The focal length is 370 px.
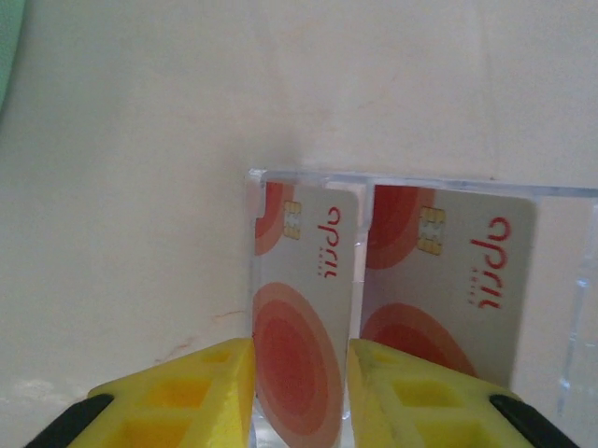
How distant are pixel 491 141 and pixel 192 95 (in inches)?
4.42

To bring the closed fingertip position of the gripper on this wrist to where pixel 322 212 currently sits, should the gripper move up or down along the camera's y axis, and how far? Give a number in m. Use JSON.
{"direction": "up", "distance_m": 0.037}

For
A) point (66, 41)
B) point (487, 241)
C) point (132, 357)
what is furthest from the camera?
point (132, 357)

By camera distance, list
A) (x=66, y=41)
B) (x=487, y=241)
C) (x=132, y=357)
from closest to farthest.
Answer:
(x=487, y=241)
(x=66, y=41)
(x=132, y=357)

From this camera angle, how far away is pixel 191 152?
12.9cm

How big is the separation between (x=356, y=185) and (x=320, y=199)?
4.2 centimetres

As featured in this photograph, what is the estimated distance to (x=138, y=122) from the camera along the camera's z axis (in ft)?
0.411

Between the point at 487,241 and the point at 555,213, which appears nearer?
the point at 487,241

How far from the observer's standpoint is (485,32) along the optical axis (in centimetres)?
13.3

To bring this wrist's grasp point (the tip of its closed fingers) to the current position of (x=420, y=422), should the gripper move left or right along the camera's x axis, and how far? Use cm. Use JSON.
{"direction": "right", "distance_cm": 1.9}

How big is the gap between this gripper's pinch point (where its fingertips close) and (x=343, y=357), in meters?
0.011

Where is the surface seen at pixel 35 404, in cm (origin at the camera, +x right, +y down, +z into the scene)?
(-9.9, 6.9, 13.8)

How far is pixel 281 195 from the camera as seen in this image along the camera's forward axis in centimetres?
11.5

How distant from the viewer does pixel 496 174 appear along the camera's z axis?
0.468 feet

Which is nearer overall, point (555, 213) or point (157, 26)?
point (157, 26)

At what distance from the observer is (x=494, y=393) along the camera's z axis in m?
0.065

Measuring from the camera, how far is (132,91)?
0.124 meters

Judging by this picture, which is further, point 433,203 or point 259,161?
point 259,161

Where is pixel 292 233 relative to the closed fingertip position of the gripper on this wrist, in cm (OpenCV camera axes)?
(-0.3, -3.1, 1.6)

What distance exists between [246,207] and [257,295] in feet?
0.105

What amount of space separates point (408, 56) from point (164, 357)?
0.144 meters

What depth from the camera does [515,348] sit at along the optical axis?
2.78 inches

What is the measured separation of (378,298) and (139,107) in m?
0.100

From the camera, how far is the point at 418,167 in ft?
0.455

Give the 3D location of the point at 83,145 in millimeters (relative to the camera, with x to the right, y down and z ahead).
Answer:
(-73, -27, 125)

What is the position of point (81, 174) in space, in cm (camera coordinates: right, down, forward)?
(-7.5, -1.7, 12.6)
